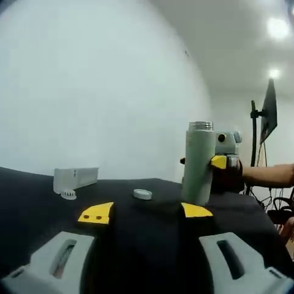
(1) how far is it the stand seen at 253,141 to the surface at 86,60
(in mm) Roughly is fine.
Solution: Approximately 1176 mm.
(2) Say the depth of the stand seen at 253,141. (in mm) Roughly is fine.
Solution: I'd say 736 mm.
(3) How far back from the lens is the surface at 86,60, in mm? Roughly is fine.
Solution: Close to 440 mm.
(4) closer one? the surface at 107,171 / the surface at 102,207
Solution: The closer one is the surface at 102,207.
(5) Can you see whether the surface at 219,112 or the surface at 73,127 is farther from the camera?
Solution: The surface at 219,112 is deeper.
